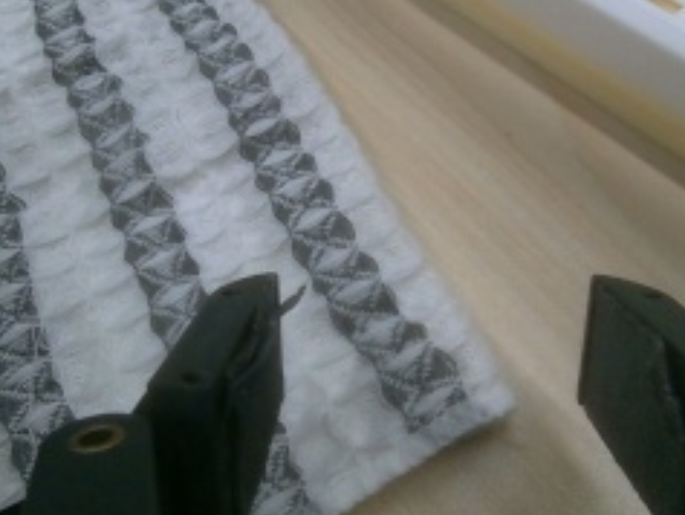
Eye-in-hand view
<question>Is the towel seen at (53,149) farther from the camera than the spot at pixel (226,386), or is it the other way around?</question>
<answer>the towel seen at (53,149)</answer>
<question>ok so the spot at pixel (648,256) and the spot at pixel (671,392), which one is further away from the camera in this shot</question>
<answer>the spot at pixel (648,256)</answer>
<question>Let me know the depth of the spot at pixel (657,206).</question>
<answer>0.140 metres</answer>
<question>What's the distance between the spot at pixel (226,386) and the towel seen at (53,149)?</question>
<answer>0.114 metres</answer>
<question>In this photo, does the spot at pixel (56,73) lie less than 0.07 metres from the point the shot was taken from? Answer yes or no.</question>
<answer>no</answer>
